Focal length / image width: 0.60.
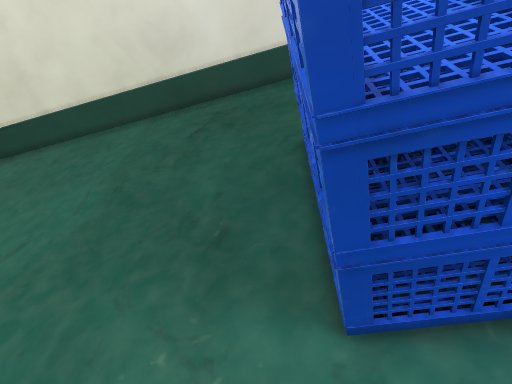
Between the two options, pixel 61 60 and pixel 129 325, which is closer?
pixel 129 325

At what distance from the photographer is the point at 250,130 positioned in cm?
94.2

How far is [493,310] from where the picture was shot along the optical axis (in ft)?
1.219

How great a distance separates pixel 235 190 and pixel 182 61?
0.663 meters

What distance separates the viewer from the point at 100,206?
824 millimetres

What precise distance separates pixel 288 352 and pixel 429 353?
0.172 meters

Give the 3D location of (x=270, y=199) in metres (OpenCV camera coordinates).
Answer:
(0.031, 0.016, 0.671)

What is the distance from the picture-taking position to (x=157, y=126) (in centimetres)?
115.5

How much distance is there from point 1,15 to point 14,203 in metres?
0.616

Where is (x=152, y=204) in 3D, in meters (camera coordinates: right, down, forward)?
(-0.256, 0.031, 0.770)

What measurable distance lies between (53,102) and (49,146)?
0.194 metres

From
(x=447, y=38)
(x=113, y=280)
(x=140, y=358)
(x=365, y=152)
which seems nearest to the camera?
(x=365, y=152)

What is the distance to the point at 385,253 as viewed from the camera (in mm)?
309

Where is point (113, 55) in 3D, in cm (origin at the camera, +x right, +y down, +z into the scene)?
(-50.7, -48.5, 110.8)

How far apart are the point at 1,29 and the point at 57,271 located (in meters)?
0.905

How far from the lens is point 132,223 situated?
730 millimetres

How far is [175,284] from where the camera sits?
55.7 cm

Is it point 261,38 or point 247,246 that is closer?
point 247,246

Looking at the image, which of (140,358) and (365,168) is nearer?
(365,168)

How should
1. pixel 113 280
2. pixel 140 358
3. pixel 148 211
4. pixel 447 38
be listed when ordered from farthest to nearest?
pixel 148 211 → pixel 113 280 → pixel 140 358 → pixel 447 38

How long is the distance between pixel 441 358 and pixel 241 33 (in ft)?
3.545

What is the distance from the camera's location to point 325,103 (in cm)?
21.2

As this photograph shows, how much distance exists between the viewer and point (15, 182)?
42.80 inches
